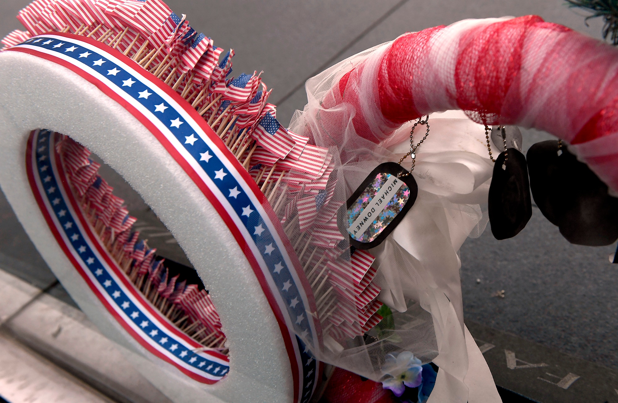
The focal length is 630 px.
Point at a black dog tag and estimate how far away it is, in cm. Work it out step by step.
Position in the image: (509, 195)
Edge pixels: (506, 238), (512, 148)
Apparent span = sqrt((512 - 506)^2 + (238 - 148)^2) = 90 px
True span ≈ 4.7 cm
Depth = focal length * true span / apparent span = 630 * 4.7 / 90 = 32.9 cm
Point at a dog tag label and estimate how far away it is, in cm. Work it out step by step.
Position in the image: (378, 205)
Edge pixels: (351, 244), (403, 168)
Apparent span = sqrt((403 - 351)^2 + (244 - 168)^2) = 92 px
True span ≈ 5.5 cm
Depth = focal length * true span / apparent span = 630 * 5.5 / 92 = 37.7 cm
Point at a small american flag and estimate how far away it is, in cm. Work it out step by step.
Position in the image: (273, 136)
Edge pixels: (259, 120), (287, 154)
Apparent span = sqrt((287 - 259)^2 + (154 - 120)^2) = 44 px
True span ≈ 2.5 cm
Depth = focal length * true span / apparent span = 630 * 2.5 / 44 = 35.8 cm
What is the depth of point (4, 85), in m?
0.42
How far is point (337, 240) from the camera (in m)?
0.37
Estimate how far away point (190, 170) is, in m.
0.35
